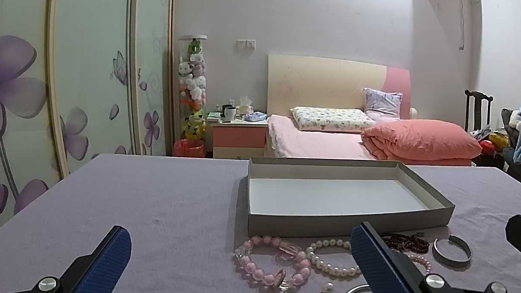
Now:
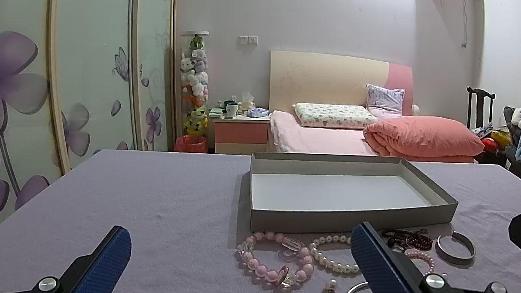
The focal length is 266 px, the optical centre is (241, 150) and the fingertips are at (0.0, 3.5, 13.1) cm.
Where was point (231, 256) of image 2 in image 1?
[229, 260]
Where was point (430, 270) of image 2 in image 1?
[428, 271]
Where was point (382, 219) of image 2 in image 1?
[379, 223]
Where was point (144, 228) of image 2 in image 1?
[142, 233]
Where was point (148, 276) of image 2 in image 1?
[146, 280]
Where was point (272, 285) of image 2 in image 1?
[269, 289]
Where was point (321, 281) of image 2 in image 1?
[317, 285]
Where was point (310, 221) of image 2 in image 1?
[307, 226]
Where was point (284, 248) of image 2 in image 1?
[281, 252]
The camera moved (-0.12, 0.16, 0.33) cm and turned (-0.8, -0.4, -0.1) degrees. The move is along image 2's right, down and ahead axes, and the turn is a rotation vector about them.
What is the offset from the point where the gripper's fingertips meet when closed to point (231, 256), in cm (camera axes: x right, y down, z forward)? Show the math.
Same point in image 1: (229, 260)
Lens distortion: small
Corrected for the turn = (229, 260) rotated by (0.8, 0.4, 0.1) degrees = (231, 256)
Disparity in x = 231 - 231 = 0 px, too small to triangulate
Depth ≈ 27.7 cm
Right of the camera ≈ -1.0 cm
Down from the camera ≈ 11.7 cm
From the fingertips = (right, down, depth) - fingertips = (-1.0, 11.7, 27.7) - (0.0, 3.5, 13.1) = (-1.0, 8.2, 14.6) cm
Between the fingers? no
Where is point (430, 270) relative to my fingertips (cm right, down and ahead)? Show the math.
Same point in image 1: (428, 271)
Lens distortion: too large to triangulate
Depth ≈ 22.5 cm
Right of the camera ≈ 21.9 cm
Down from the camera ≈ 13.8 cm
From the fingertips = (right, down, depth) - fingertips = (21.9, 13.8, 22.5) - (0.0, 3.5, 13.1) = (21.9, 10.3, 9.4) cm
Between the fingers? no
